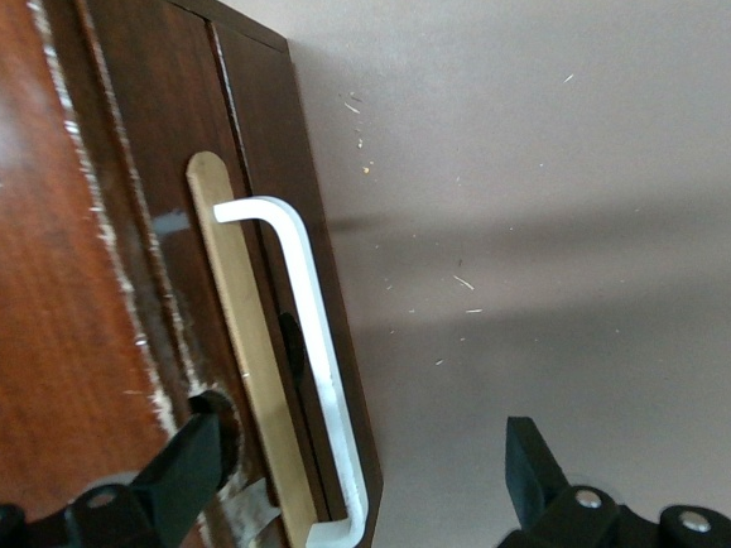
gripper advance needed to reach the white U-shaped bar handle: 3 cm
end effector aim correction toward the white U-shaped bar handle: 2 cm to the left, then 4 cm up
